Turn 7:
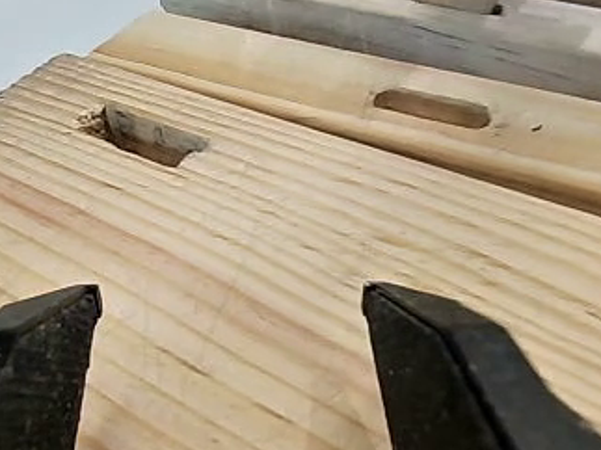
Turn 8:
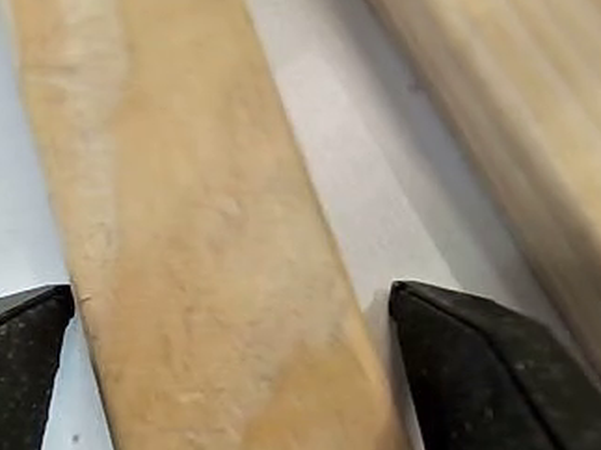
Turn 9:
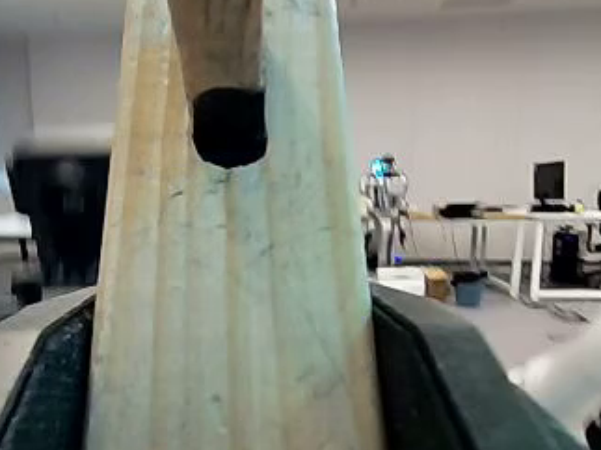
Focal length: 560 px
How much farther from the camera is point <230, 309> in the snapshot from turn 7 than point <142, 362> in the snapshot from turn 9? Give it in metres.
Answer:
0.049 m
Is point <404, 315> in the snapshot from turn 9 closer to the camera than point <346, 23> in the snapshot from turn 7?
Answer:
yes
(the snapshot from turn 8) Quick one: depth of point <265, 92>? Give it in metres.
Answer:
0.091 m
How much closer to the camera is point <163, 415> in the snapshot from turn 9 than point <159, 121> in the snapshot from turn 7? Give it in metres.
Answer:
0.095 m
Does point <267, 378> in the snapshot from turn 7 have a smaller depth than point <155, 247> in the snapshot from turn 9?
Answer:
no
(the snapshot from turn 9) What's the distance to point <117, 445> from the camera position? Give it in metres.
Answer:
0.066 m
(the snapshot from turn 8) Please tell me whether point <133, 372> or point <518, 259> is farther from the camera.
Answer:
point <518, 259>
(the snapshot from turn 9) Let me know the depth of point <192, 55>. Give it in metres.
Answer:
0.070 m
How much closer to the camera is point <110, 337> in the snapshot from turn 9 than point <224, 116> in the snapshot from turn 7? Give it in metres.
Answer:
0.094 m
